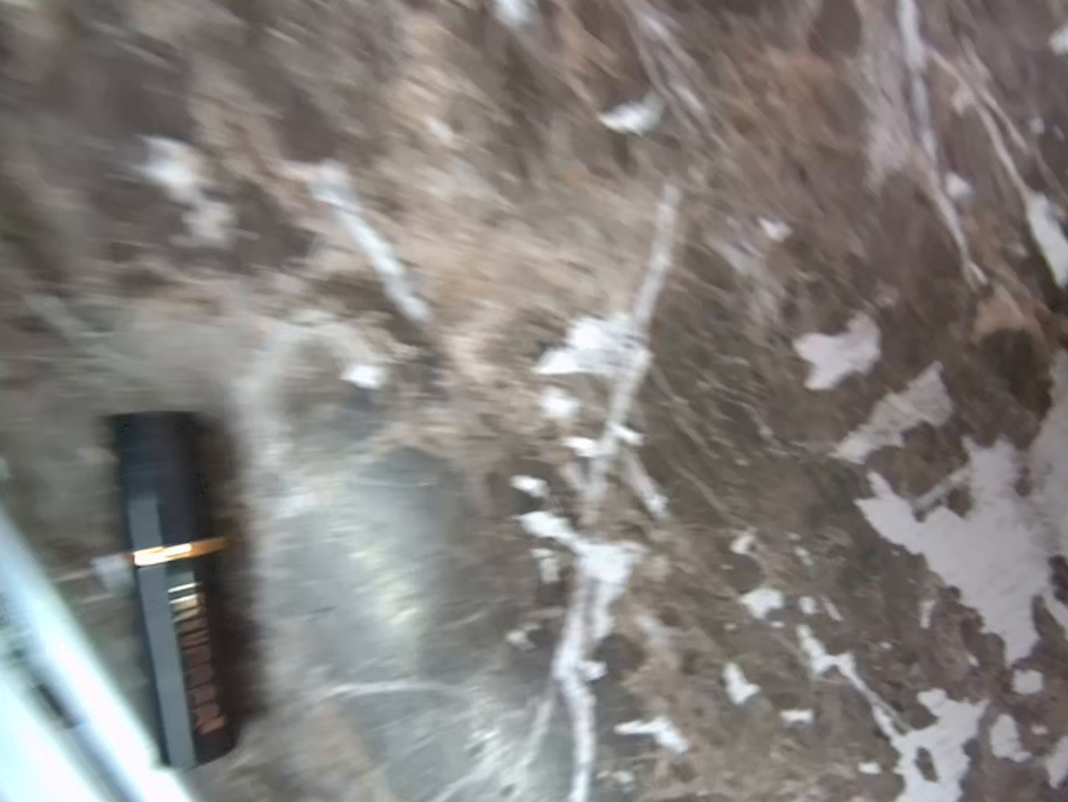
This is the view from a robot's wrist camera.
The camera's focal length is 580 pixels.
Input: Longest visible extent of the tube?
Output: 83 millimeters
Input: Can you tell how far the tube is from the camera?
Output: 143 millimeters
